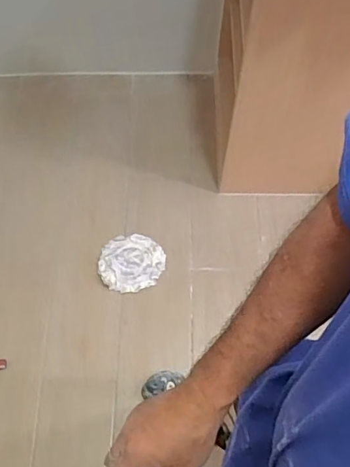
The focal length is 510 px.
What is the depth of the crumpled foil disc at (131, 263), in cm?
152.5
